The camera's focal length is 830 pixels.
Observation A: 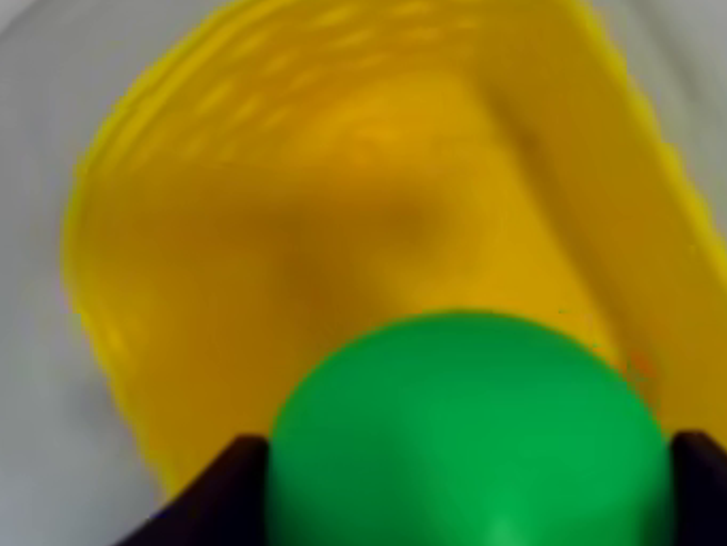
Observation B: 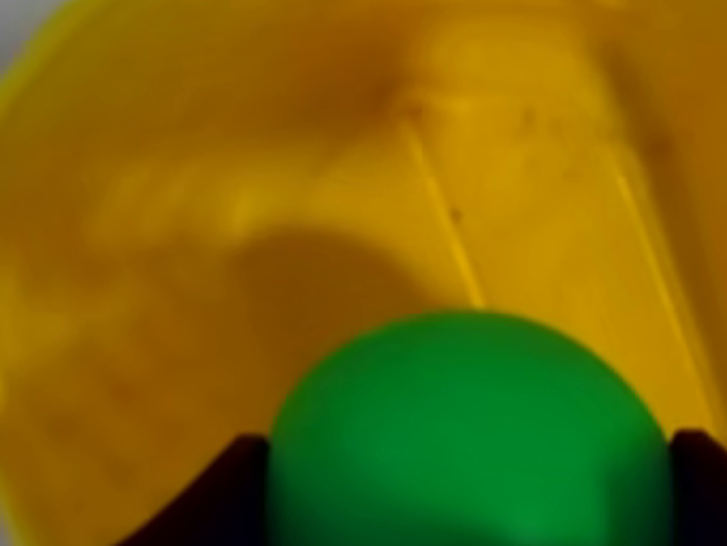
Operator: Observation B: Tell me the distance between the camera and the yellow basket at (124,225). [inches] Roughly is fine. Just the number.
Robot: 7
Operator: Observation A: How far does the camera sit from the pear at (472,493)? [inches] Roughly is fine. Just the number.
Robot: 4
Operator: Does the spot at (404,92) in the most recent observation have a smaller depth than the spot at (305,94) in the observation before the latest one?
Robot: Yes
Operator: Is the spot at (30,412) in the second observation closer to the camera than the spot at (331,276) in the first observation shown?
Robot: Yes
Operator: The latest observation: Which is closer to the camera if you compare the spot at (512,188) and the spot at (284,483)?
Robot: spot at (284,483)
